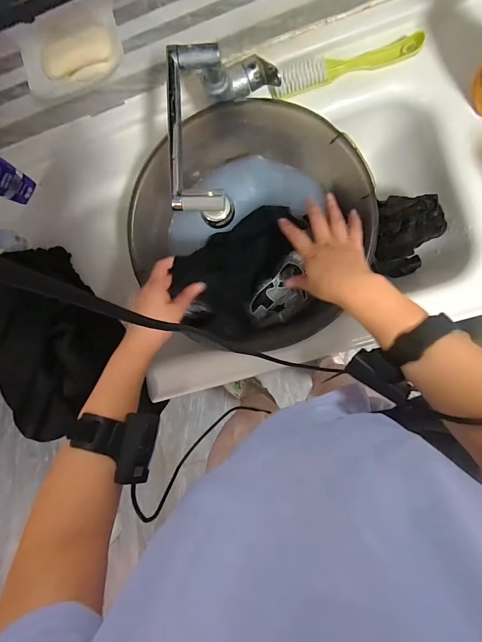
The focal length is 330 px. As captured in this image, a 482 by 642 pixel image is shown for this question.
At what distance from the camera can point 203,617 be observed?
19.0 cm

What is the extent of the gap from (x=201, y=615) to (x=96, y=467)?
18.5cm

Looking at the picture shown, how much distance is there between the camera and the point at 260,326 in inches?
22.45

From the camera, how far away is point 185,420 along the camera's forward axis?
1414 mm

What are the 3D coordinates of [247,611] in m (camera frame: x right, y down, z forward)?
(0.004, 0.165, 0.187)

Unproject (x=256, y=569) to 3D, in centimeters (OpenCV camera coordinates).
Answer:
(1.0, 15.7, 20.8)

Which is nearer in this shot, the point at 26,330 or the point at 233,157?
the point at 26,330

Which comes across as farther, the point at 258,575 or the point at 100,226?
the point at 100,226

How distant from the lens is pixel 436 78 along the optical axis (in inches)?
19.98

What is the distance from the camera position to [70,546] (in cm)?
29.2

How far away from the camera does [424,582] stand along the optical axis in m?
0.18

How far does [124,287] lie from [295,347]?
0.36 m

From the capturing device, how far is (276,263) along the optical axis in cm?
57.0

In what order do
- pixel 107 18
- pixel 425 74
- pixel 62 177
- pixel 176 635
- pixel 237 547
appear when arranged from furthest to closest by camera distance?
pixel 62 177, pixel 425 74, pixel 107 18, pixel 237 547, pixel 176 635

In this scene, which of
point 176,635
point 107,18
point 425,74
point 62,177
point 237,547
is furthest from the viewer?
point 62,177

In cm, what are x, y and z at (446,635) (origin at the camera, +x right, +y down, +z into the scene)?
(9.6, 14.7, 15.4)

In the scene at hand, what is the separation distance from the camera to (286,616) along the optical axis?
0.588 feet

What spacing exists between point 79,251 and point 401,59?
624 mm

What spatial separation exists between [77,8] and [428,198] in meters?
0.55

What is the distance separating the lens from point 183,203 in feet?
1.38

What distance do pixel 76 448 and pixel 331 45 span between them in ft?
2.27

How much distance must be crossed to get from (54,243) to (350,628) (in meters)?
0.65

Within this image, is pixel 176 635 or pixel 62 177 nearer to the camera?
pixel 176 635
